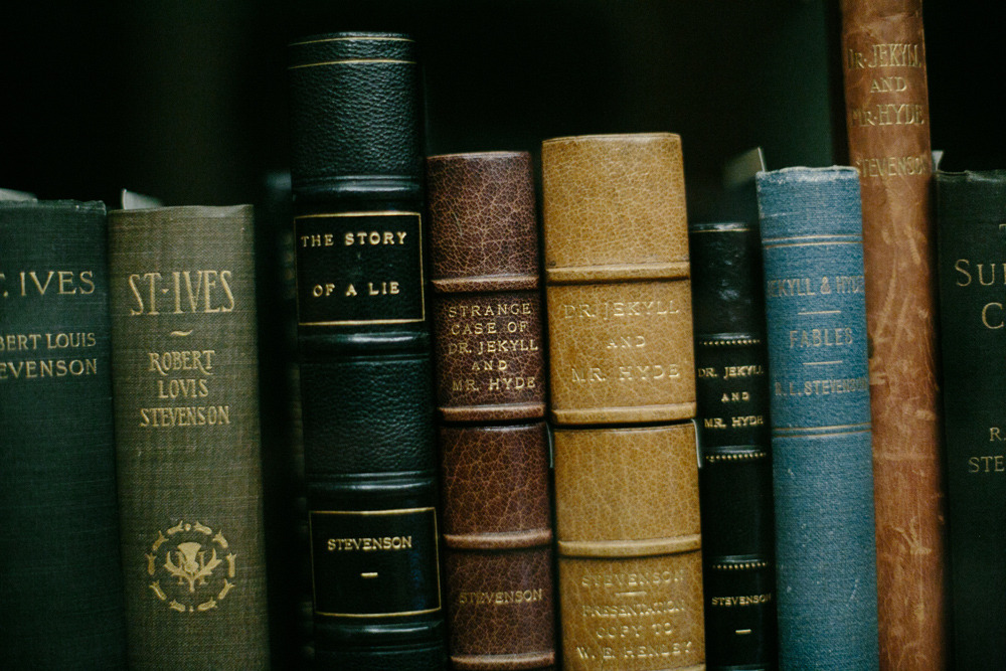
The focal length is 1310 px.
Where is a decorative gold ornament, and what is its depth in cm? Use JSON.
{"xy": [190, 567], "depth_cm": 32.2}
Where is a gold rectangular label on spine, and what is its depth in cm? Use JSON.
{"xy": [359, 269], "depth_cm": 32.2}
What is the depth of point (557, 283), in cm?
32.9
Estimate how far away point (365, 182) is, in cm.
32.2
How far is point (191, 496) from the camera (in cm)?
32.3
